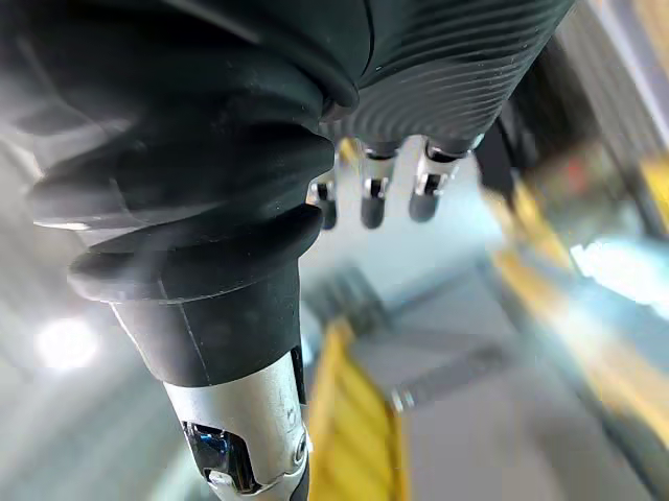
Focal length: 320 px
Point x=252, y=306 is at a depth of 77 mm.
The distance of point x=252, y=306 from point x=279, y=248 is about 18 mm.
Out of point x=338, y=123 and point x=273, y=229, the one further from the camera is point x=338, y=123.
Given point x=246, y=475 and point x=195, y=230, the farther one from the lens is point x=246, y=475.
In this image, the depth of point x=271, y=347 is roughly 86 mm.
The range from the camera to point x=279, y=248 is 68 mm.
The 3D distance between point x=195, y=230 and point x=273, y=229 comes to 15 mm.
